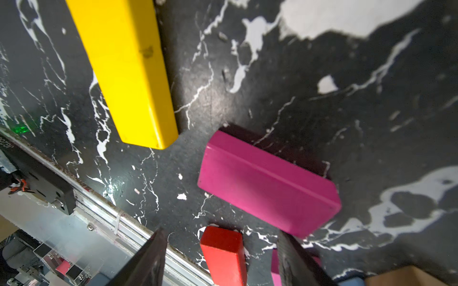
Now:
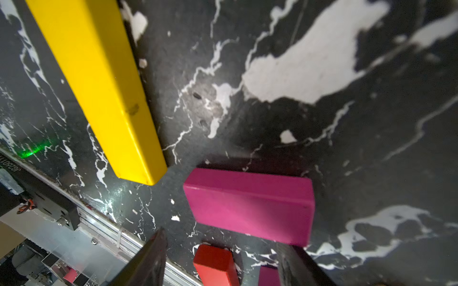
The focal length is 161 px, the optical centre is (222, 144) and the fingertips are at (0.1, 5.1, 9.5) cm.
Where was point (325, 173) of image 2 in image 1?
[367, 130]
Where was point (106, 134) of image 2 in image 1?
[115, 86]
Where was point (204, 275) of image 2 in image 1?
[210, 260]
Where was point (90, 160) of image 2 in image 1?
[91, 131]
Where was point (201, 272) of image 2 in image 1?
[208, 256]
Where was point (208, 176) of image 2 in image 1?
[226, 141]
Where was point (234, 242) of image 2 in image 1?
[246, 222]
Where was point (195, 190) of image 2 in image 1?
[214, 152]
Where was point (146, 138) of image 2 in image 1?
[159, 90]
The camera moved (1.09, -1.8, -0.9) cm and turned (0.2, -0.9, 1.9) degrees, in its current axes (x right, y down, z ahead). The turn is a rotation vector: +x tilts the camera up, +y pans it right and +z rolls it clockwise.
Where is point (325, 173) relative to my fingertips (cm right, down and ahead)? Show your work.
Match in image 1: (367, 130)
Lens distortion: small
Without the rotation = (367, 130) rotated by (-0.2, 0.9, -1.9) degrees = (371, 125)
Shift in y = 125 - 173 = -48 px
Pixels from centre = 125 - 144 = -19 px
Depth = (focal length * move down - pixels from centre * move ahead) / shift = (161 * (-1.8) - (-19) * (-0.9)) / (-48) = (-289.8 - 17.1) / (-48) = -306.9 / (-48) = 6.4 cm
Right of the camera = (x - centre x) * depth / focal length = (325 - 222) * 6.4 / 161 = 4.1 cm
Down from the camera = (y - centre y) * depth / focal length = (173 - 144) * 6.4 / 161 = 1.2 cm
From the fingertips = (right, down, depth) - fingertips = (4.1, 1.2, 6.4) - (0.1, 5.1, 9.5) = (4.0, -3.9, -3.1) cm
If I closed now, would that point be between the fingertips? no
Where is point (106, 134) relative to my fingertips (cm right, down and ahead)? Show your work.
Match in image 1: (115, 86)
Lens distortion: small
Without the rotation = (115, 86) rotated by (-0.2, 0.9, -1.9) degrees = (117, 91)
Shift in y = 91 - 134 = -43 px
Pixels from centre = 91 - 144 = -53 px
Depth = (focal length * move down - pixels from centre * move ahead) / shift = (161 * (-1.8) - (-53) * (-0.9)) / (-43) = (-289.8 - 47.7) / (-43) = -337.5 / (-43) = 7.8 cm
Right of the camera = (x - centre x) * depth / focal length = (106 - 222) * 7.8 / 161 = -5.6 cm
Down from the camera = (y - centre y) * depth / focal length = (134 - 144) * 7.8 / 161 = -0.5 cm
From the fingertips = (right, down, depth) - fingertips = (-5.6, -0.5, 7.8) - (0.1, 5.1, 9.5) = (-5.7, -5.6, -1.7) cm
If I closed now, would that point be between the fingertips? no
